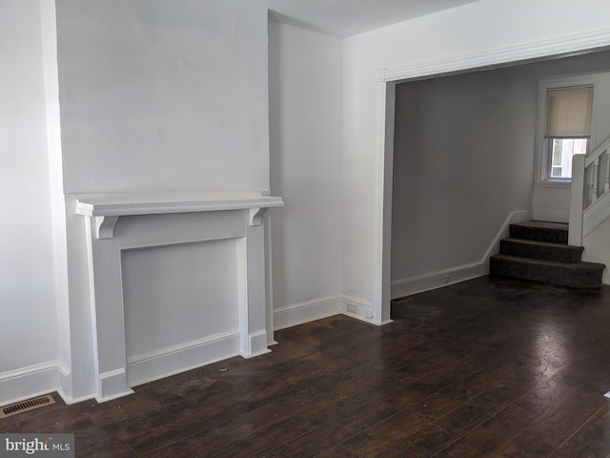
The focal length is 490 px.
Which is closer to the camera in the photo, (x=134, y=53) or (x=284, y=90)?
(x=134, y=53)

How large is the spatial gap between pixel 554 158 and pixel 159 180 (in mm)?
5991

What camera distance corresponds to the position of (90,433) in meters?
2.52

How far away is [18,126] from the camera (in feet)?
9.09

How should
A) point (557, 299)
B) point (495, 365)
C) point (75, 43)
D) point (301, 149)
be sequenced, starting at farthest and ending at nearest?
1. point (557, 299)
2. point (301, 149)
3. point (495, 365)
4. point (75, 43)

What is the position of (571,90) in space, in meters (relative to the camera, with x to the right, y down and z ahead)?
(3.65, -1.90, 6.67)

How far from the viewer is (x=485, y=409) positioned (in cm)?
279

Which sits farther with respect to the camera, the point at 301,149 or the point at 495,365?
the point at 301,149

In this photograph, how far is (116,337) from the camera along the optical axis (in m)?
2.93

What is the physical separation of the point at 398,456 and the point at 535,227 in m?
4.93

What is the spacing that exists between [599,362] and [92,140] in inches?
146

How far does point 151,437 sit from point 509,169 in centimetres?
562

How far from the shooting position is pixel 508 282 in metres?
5.83

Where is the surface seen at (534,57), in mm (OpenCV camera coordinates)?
(1458, -1088, 3102)

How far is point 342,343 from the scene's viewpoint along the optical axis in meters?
3.80

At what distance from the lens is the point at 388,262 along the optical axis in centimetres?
430

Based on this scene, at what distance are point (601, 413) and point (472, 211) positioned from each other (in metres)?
3.42

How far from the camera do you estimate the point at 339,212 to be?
446 cm

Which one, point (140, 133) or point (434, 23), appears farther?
point (434, 23)

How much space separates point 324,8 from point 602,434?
3.14 meters

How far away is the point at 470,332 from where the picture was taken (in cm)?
409

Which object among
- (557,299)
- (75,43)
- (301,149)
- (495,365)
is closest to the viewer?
(75,43)

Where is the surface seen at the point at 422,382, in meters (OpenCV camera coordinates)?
(0.76, 0.99, 3.14)
